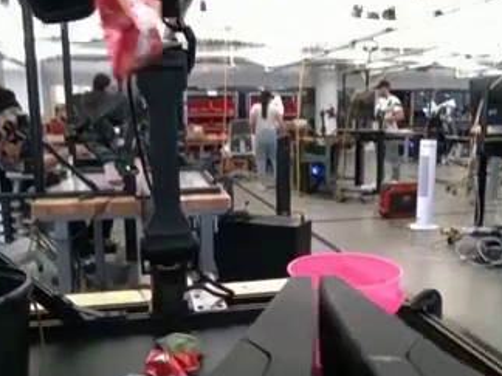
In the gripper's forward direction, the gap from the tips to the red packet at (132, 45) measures 6.1 inches.
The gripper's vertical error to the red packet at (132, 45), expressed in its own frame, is 1.9 inches up.
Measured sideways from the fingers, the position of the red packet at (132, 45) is 2.8 inches left.
